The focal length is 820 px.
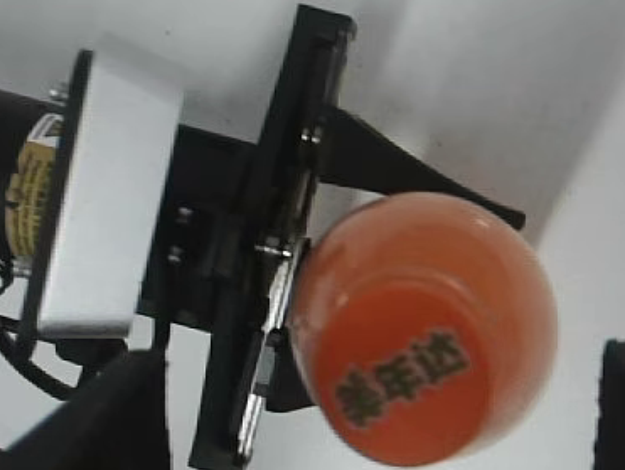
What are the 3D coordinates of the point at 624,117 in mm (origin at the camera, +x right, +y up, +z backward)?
(129, 49, -333)

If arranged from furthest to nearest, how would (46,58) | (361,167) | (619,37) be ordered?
(46,58) → (619,37) → (361,167)

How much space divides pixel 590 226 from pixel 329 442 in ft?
0.48

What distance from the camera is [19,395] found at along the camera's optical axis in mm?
393

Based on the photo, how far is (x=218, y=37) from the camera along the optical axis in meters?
0.37

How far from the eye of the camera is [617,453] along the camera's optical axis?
107mm

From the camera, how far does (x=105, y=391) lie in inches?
4.10

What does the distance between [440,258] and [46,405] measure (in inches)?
11.40

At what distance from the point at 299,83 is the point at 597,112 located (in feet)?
0.45

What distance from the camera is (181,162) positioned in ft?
0.86

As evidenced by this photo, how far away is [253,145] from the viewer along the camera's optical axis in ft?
0.89

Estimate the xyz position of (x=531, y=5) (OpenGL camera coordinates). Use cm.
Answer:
(9.1, 9.6, -33.9)

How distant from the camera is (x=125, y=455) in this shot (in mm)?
105

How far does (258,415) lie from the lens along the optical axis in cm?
29.0

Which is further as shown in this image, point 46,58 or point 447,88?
point 46,58

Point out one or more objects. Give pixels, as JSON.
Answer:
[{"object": "cap", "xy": [403, 384]}]

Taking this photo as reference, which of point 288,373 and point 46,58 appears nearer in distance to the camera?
point 288,373
